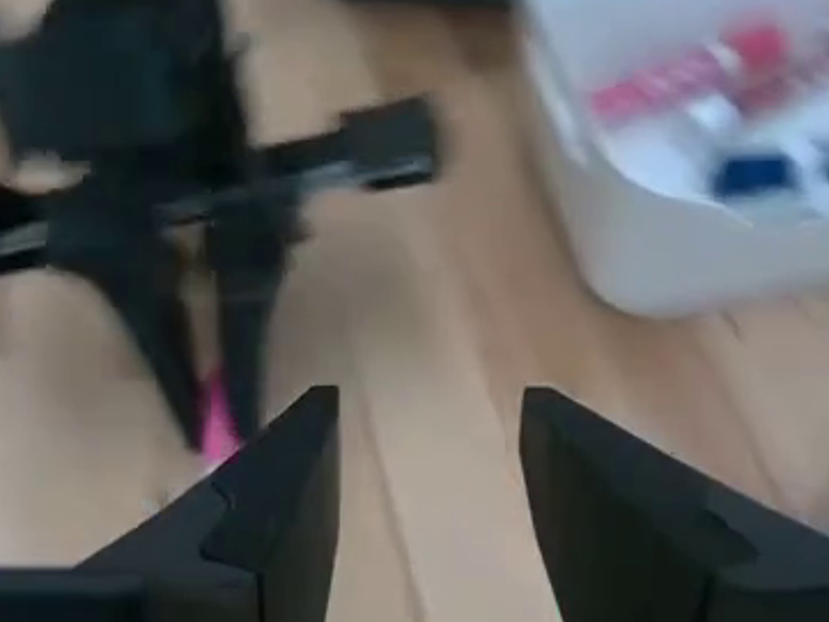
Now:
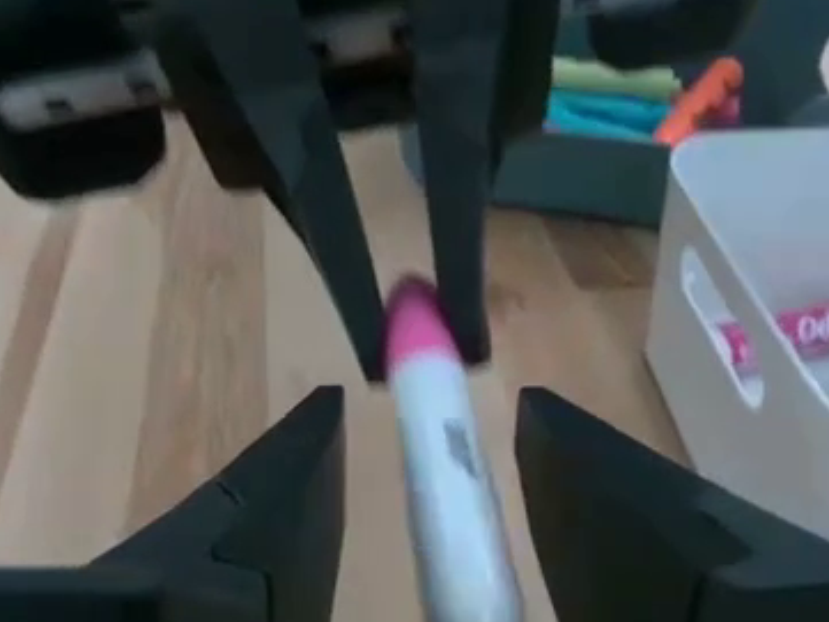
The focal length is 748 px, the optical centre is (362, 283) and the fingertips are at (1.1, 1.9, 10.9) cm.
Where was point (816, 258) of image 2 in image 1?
[662, 20]
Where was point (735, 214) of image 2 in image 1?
out of view
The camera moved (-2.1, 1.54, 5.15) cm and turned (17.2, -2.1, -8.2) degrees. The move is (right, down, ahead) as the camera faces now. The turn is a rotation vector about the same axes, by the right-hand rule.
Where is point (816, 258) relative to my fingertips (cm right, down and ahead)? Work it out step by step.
In image 1: (662, 20)
Lens distortion: small
Without the rotation = (662, 20) rotated by (-17.2, 2.1, 8.2) degrees = (697, 297)
Shift in x = 697 - 816 = -119 px
Pixels from centre = 697 - 362 = 335 px
Depth = (focal length * move right - pixels from centre * move ahead) / shift = (748 * (-2.1) - 335 * 5.15) / (-119) = (-1570.8 - 1725.25) / (-119) = -3296.05 / (-119) = 27.7 cm
Right of the camera ~ 17.0 cm
Down from the camera ~ -0.9 cm
Offset = (right, down, depth) - fingertips = (17.0, -0.9, 27.7) - (1.1, 1.9, 10.9) = (15.9, -2.8, 16.8) cm
Is that point where the fingertips would close? no
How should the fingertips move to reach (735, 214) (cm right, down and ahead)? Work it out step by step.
In image 1: out of view, so can't triangulate
Estimated depth ~ 26.6 cm
Right of the camera = (x - centre x) * depth / focal length = (735 - 362) * 26.6 / 748 = 13.3 cm
Down from the camera = (y - centre y) * depth / focal length = (214 - 283) * 26.6 / 748 = -2.5 cm
Offset = (right, down, depth) - fingertips = (13.3, -2.5, 26.6) - (1.1, 1.9, 10.9) = (12.2, -4.4, 15.7) cm
Is that point where the fingertips would close? no
